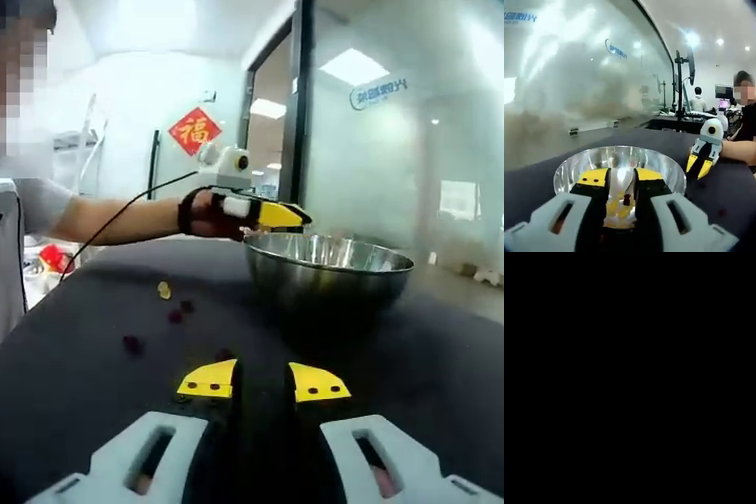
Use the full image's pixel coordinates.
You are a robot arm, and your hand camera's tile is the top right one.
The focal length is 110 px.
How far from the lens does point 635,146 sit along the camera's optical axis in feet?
1.64

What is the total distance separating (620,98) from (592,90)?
0.881 ft

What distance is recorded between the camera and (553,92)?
33.2cm

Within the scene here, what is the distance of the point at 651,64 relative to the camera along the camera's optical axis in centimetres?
127.9

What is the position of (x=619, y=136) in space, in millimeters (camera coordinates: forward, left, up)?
(643, 62, -59)

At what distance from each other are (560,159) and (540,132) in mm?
127

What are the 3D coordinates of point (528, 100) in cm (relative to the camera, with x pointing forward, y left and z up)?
(24.9, 33.6, 8.2)

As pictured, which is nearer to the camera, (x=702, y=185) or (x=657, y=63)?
(x=702, y=185)

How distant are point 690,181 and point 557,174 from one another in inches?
11.96

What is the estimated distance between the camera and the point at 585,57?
42.2 centimetres

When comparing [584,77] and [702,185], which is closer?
[702,185]

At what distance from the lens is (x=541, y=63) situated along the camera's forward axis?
0.25m

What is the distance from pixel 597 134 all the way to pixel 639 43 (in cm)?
97.4

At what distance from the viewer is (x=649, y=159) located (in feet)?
0.75

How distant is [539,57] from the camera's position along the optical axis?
0.24 meters

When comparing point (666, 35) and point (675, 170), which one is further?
point (666, 35)

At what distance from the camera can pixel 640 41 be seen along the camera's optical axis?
0.92 meters
